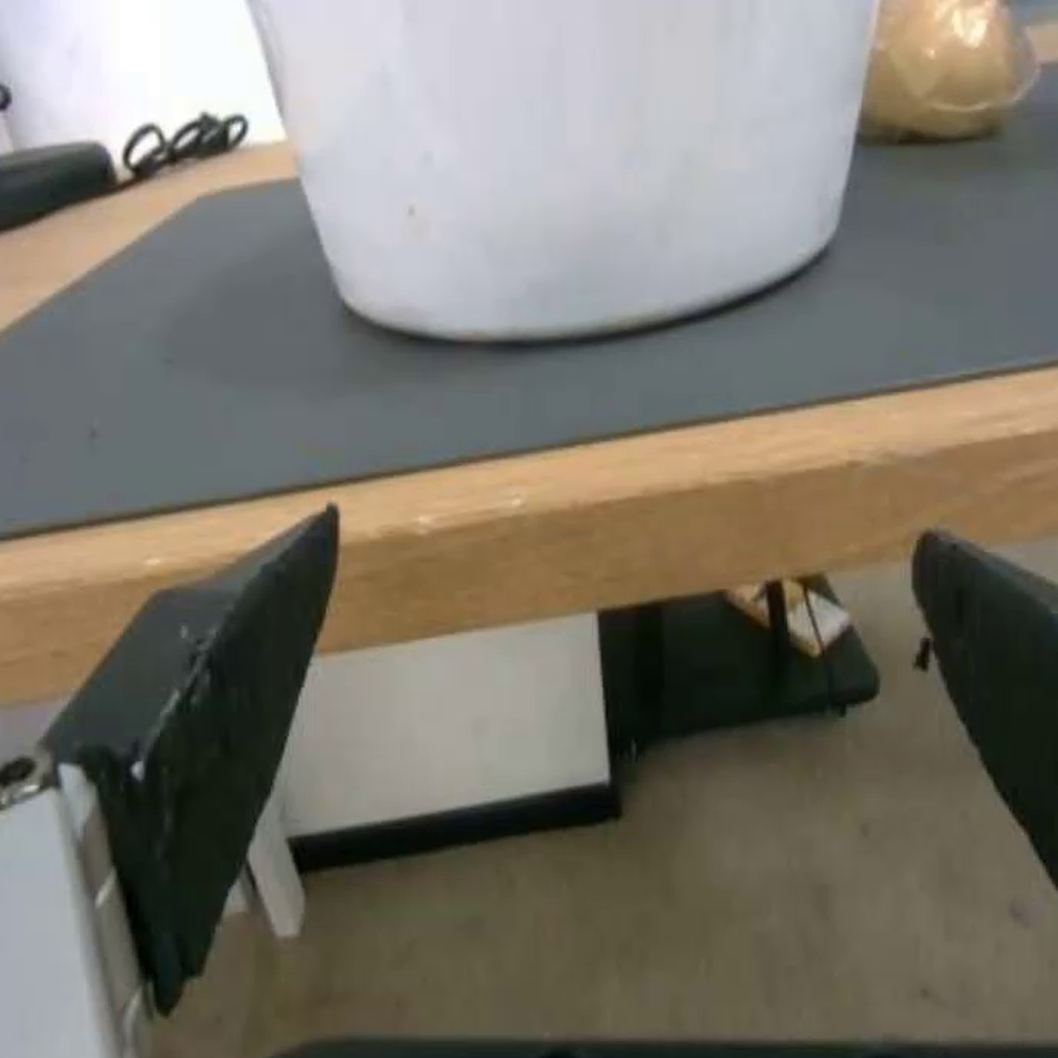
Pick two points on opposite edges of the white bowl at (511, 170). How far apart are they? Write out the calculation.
Real span ≈ 18.2 cm
Endpoints: (299, 170), (849, 170)
Span in the image = 849 - 299 = 550 px
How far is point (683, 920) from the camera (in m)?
0.994
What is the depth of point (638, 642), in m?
1.221
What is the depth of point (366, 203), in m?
0.225
